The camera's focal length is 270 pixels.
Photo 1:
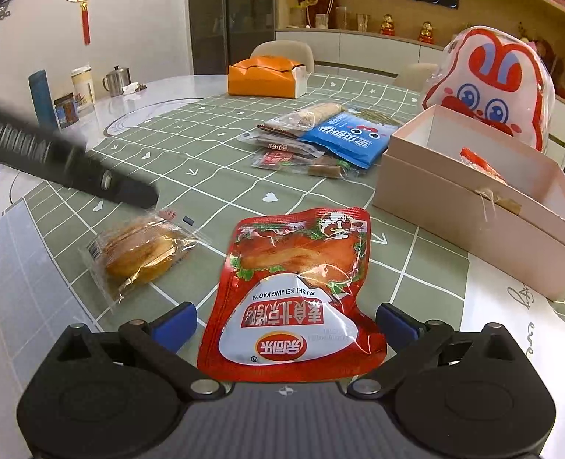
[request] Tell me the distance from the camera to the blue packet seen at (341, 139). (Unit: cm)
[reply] 29.3cm
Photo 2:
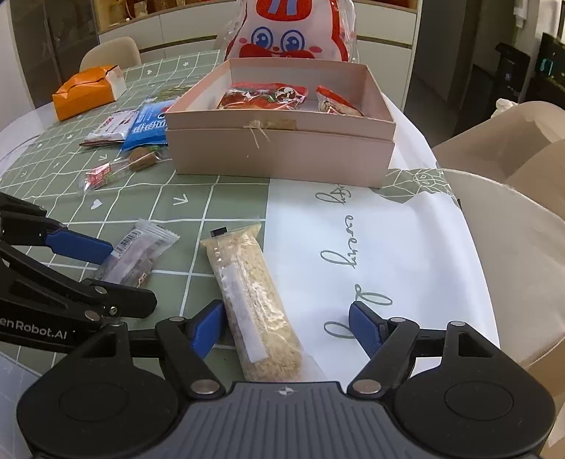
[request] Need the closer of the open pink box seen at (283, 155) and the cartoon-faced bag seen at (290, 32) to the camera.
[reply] The open pink box
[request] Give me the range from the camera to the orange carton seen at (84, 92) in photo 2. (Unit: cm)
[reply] 40.5cm
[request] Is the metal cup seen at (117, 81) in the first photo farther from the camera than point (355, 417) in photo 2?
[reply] Yep
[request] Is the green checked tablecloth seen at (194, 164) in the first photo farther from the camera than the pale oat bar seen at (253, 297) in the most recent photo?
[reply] Yep
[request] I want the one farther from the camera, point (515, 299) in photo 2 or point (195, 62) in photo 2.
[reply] Point (195, 62) in photo 2
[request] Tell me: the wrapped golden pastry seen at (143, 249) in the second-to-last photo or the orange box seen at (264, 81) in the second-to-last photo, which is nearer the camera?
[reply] The wrapped golden pastry
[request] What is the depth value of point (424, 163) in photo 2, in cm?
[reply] 25.0cm
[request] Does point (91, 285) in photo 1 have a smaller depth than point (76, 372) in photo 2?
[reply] Nope
